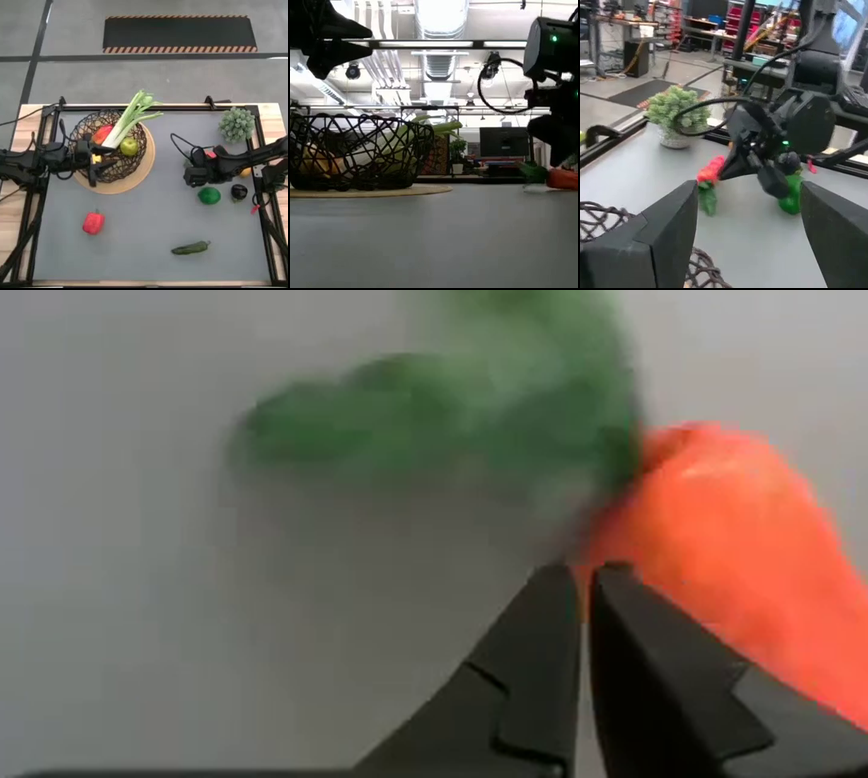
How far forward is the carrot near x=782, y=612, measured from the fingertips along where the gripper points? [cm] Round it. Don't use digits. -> three centimetres
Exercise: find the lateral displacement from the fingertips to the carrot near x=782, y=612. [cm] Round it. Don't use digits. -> four centimetres right
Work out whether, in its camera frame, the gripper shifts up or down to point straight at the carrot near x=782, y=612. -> down
